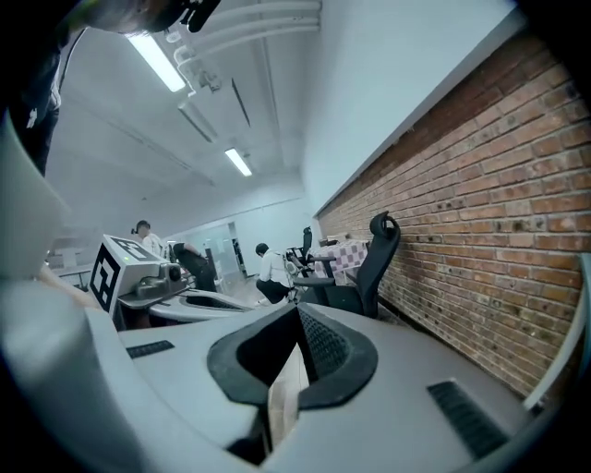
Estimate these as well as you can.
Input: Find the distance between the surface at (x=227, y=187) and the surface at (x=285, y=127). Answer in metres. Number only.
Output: 2.72
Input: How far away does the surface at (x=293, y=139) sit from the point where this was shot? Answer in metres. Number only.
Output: 2.79
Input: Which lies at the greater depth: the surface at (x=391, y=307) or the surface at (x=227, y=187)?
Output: surface at (x=227, y=187)
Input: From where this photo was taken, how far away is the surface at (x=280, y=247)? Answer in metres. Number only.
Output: 4.16
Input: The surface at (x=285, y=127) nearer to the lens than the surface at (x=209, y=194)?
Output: yes
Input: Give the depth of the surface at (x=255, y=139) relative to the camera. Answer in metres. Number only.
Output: 2.60
